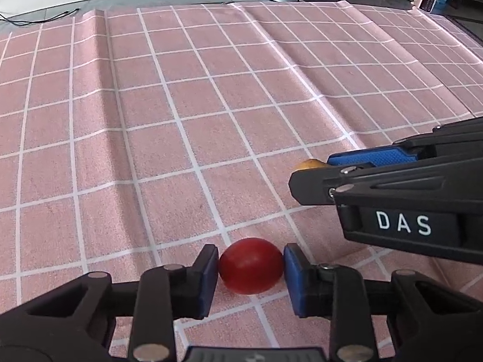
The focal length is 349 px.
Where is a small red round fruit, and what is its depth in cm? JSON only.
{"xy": [251, 265], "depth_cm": 14.1}
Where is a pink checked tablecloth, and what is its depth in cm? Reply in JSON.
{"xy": [113, 119], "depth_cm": 23.4}
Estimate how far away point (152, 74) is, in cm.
27.8
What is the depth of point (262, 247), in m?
0.146
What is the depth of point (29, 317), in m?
0.062
